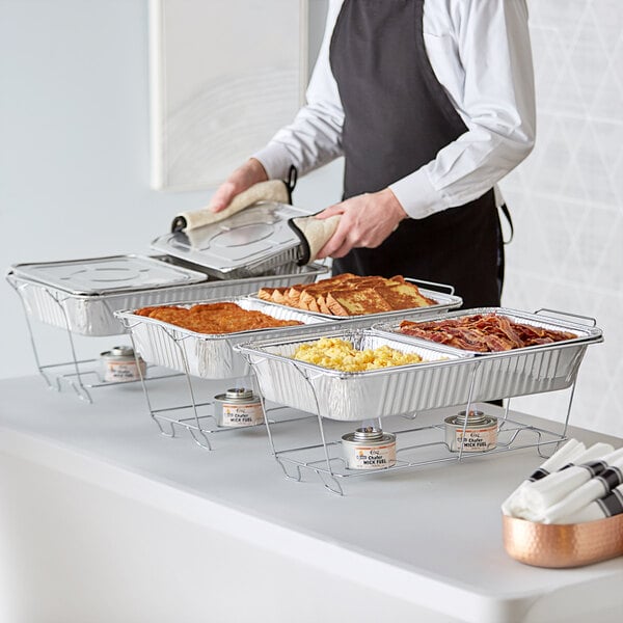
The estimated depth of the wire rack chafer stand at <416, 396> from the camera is 273.5 centimeters.
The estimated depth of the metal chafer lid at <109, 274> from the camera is 329.7 centimeters.
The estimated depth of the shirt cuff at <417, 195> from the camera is 341.5 centimeters.
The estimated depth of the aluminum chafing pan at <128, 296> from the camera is 319.4 centimeters.
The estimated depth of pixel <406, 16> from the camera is 354.6 centimeters.
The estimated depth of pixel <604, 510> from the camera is 246.8 centimeters.
